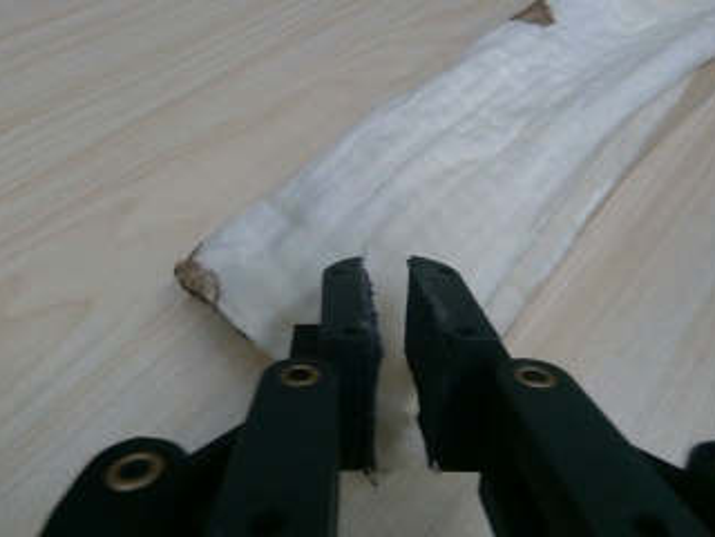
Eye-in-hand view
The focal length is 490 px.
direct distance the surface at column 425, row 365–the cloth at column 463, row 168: 3.6 in
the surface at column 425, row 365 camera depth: 3.5 in
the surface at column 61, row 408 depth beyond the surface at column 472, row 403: 1.7 in
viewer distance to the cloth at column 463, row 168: 6.3 in
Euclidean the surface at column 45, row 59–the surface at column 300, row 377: 7.6 in
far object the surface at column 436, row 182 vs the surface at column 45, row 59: the surface at column 45, row 59
